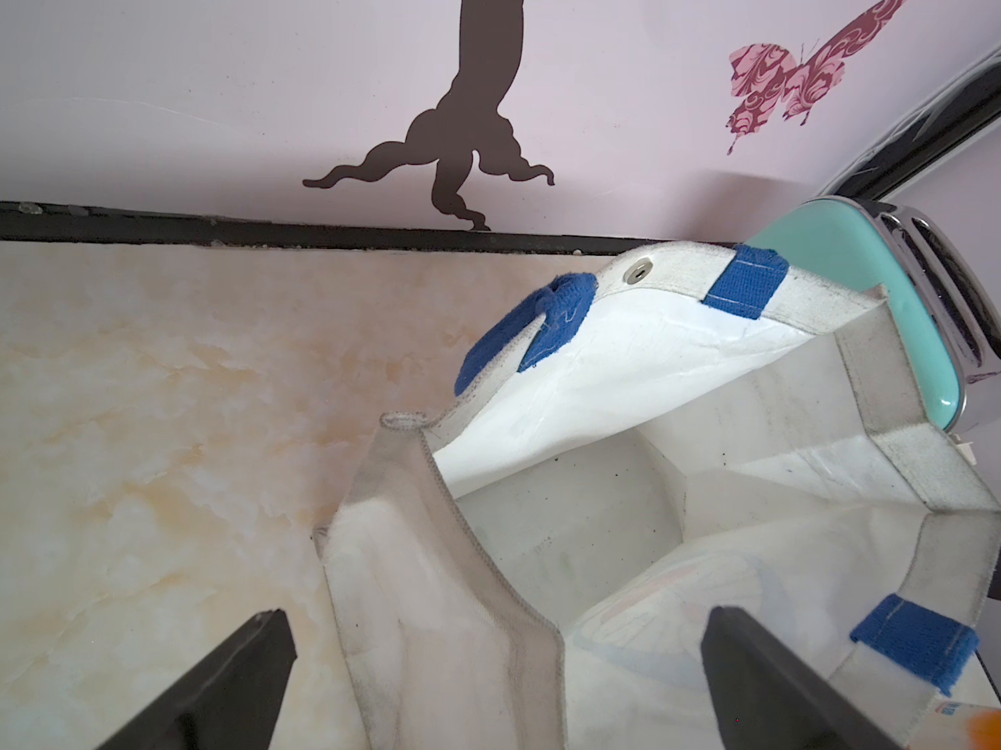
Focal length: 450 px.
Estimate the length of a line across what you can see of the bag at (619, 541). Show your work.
Actual size ≈ 37.3 cm
Edges: (338, 627), (950, 441)
Apparent size = √((950 − 338)² + (627 − 441)²) = 640 px
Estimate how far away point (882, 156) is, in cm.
63.8
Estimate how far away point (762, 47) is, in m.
0.43
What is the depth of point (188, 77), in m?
0.30
